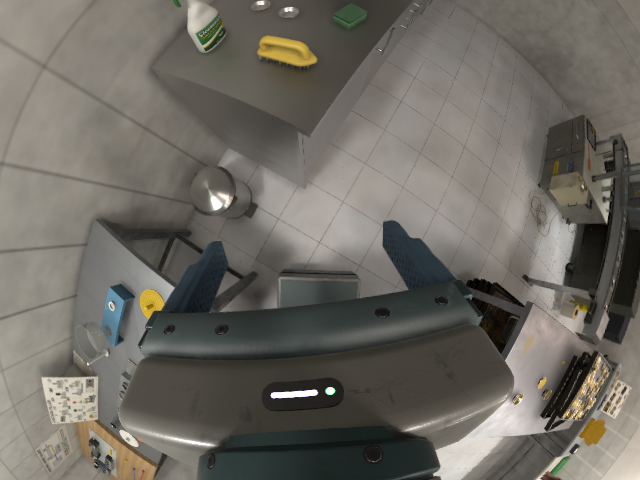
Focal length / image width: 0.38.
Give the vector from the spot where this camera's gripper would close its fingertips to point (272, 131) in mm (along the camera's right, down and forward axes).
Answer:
(-130, -326, 498)

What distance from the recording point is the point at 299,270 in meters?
1.388

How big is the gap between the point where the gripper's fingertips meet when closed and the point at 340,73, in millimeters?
579

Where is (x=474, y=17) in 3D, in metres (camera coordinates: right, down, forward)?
(1.691, -2.435, 1.431)

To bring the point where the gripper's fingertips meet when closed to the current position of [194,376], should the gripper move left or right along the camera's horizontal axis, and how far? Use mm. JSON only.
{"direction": "left", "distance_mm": 22}

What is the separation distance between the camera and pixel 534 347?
25.53 inches

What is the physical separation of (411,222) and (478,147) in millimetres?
862

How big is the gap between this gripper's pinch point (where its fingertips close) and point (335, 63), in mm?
605

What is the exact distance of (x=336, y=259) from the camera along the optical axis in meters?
1.466

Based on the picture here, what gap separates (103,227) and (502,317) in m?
1.966

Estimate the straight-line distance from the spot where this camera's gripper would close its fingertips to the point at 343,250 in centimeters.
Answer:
131.3

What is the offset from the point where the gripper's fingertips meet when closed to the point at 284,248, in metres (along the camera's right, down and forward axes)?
(-0.203, 0.049, 1.288)

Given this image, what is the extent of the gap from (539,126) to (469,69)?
94.9cm

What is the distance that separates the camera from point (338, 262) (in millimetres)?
1467

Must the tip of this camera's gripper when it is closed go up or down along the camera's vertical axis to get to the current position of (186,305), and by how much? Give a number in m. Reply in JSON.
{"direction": "down", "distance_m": 0.028}

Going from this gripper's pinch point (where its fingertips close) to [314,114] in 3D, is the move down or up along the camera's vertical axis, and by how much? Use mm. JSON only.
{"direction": "up", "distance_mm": 308}

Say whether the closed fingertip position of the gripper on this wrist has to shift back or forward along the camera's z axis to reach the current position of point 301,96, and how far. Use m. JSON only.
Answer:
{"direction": "forward", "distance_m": 0.368}

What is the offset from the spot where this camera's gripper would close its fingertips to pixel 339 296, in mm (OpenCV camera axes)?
(112, 289, 1058)

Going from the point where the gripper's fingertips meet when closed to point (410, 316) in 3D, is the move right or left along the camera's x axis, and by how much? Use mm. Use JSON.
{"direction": "right", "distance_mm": 39}

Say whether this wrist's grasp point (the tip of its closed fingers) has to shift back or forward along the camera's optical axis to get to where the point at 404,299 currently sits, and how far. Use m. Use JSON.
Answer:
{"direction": "back", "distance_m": 0.090}
